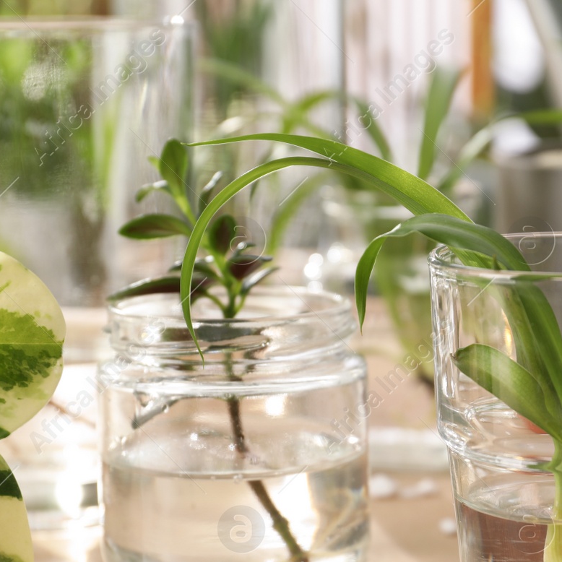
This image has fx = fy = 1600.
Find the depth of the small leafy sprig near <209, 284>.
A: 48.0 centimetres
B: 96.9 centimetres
A
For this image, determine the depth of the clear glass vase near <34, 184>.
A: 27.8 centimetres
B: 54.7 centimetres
B
